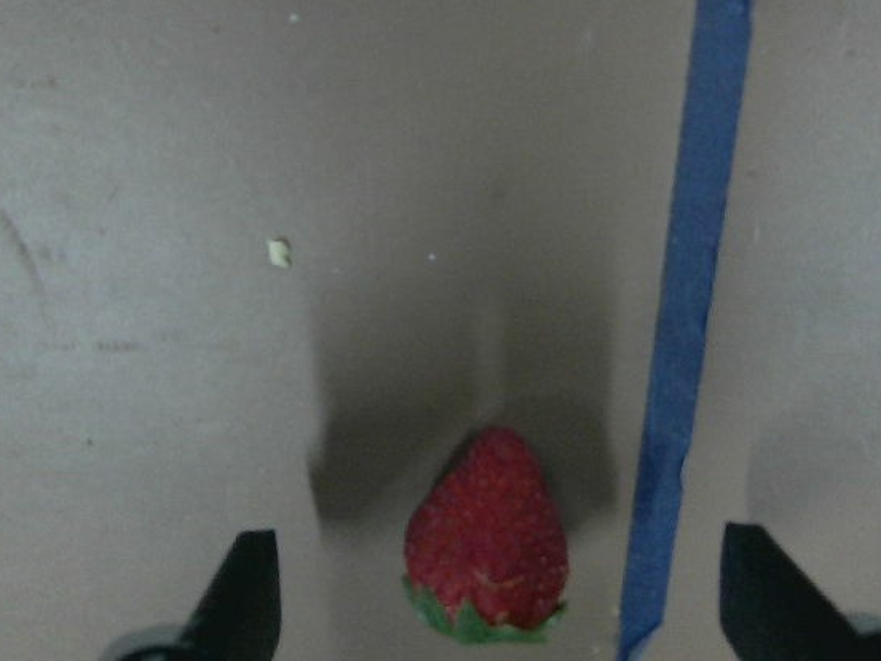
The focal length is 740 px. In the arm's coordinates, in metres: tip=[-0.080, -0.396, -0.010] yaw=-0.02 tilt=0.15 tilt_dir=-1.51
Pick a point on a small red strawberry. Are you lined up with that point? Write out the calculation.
Small red strawberry: pixel (485, 540)
Spot straight below the gripper: (495, 546)
Gap right in the image ≈ -0.004 m
Gap up in the image ≈ 0.021 m
Image right, in the arm's axes = (cos(yaw), sin(yaw)) = (cos(-0.02), sin(-0.02)) = (1.000, -0.020)
Image up, in the arm's axes = (-sin(yaw), cos(yaw)) = (0.020, 1.000)
Move = gap right · image right + gap up · image up = -0.004 · (1.000, -0.020) + 0.021 · (0.020, 1.000) = (-0.004, 0.021) m
New position = tip + move = (-0.080, -0.396) + (-0.004, 0.021) = (-0.084, -0.375) m
Distance to move = √((-0.004)² + 0.021²) = 0.021 m
Lined up (within 0.02 m)? 0.021 ≥ 0.02, so no
